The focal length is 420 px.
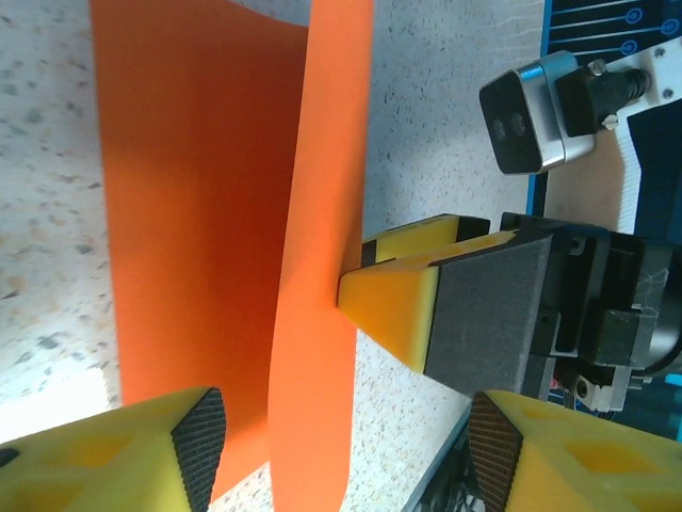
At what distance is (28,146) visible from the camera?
101 millimetres

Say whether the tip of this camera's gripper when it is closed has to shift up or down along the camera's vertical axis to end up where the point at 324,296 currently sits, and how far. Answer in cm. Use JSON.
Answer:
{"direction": "up", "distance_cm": 2.0}

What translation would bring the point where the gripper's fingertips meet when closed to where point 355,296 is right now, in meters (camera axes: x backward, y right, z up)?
(-0.054, 0.004, 0.020)

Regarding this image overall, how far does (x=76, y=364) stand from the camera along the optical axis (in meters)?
0.117

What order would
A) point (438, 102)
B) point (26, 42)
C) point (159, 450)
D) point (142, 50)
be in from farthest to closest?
point (438, 102) → point (142, 50) → point (26, 42) → point (159, 450)

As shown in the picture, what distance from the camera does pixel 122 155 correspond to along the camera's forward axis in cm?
11.9

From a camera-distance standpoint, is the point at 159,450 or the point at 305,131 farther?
the point at 305,131

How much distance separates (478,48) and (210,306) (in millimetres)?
315

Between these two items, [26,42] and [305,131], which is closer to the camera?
[26,42]

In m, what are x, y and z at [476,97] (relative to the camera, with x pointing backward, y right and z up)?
(-0.354, 0.117, 0.135)

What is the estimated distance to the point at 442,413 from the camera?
1.310ft

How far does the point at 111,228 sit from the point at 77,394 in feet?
0.160

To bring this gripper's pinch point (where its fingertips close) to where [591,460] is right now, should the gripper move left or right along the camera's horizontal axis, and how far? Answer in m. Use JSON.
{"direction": "right", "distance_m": 0.041}

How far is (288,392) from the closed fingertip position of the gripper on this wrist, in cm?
6.1

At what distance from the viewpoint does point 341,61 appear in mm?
134

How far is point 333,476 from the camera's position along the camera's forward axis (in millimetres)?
182

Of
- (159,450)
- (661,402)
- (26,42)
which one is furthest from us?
(661,402)

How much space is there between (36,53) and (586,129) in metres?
0.168

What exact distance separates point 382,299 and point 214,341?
0.067 m

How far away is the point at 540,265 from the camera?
0.127 metres

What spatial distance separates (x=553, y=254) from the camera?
13.6 centimetres

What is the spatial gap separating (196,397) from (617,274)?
0.432ft

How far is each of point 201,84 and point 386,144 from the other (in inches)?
4.97

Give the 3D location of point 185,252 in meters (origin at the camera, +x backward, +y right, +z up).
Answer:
(-0.141, -0.053, 0.001)

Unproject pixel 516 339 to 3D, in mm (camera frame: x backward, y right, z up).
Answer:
(-131, 55, -27)

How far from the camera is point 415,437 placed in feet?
1.137

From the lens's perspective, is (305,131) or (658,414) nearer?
(305,131)
